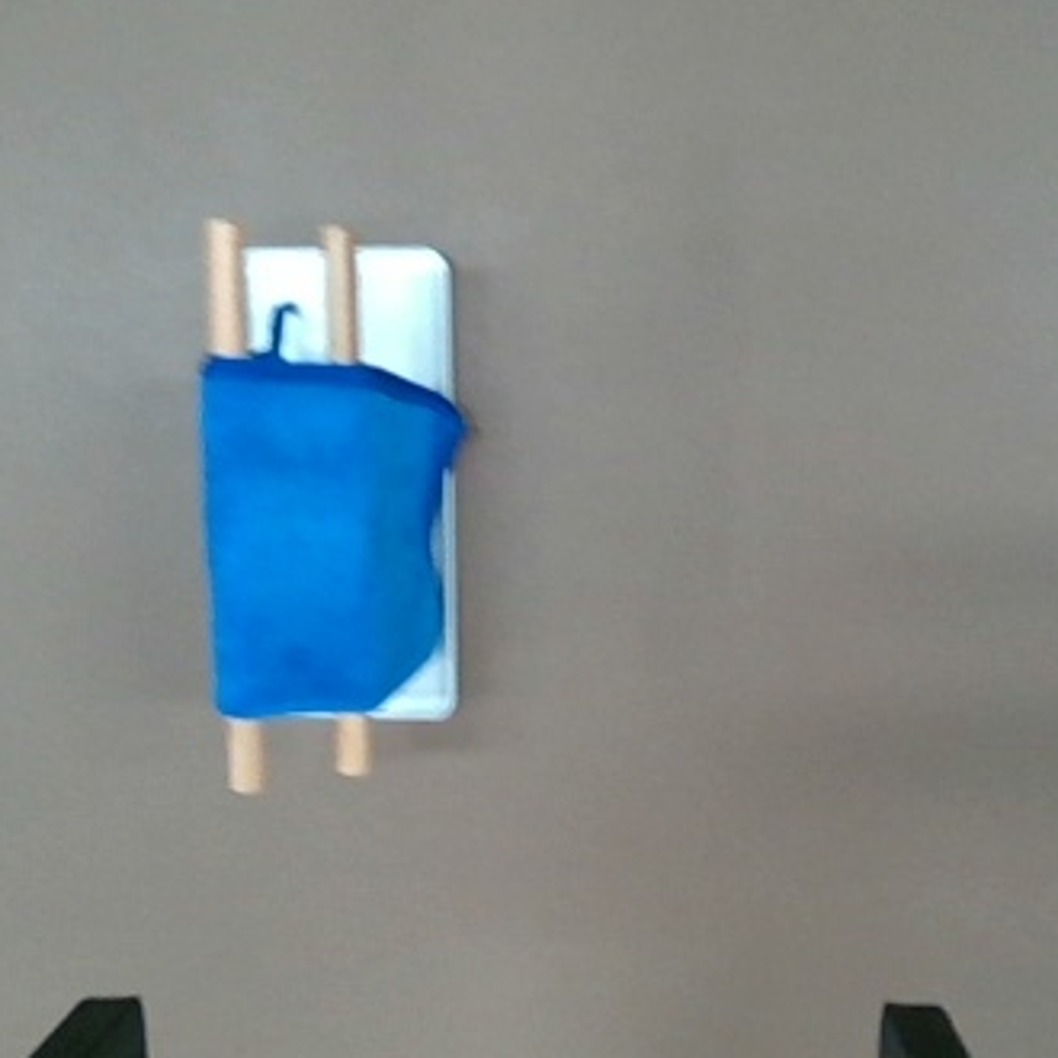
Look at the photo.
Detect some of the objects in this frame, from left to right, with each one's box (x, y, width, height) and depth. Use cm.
- blue cloth: [202, 353, 263, 365], 53.1 cm
- wooden stick: [205, 218, 61, 577], 54.2 cm
- white rectangular box: [244, 247, 214, 474], 62.7 cm
- wooden stick: [321, 224, 51, 555], 57.0 cm

